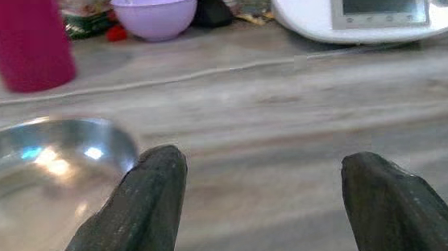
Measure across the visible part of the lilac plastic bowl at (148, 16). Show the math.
Real size: about 12.1 cm
Endpoints: (118, 20), (195, 11)
Size in pixels = sqrt((195 - 118)^2 + (20 - 11)^2) = 78 px
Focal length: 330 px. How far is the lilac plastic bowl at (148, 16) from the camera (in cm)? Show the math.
Distance = focal length * real size / size in pixels = 330 * 12.1 / 78 = 51.2 cm
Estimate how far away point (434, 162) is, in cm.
22.7
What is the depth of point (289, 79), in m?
0.371
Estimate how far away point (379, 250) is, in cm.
7.8
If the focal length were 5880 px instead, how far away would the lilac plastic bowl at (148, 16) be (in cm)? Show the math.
Distance = focal length * real size / size in pixels = 5880 * 12.1 / 78 = 912.2 cm
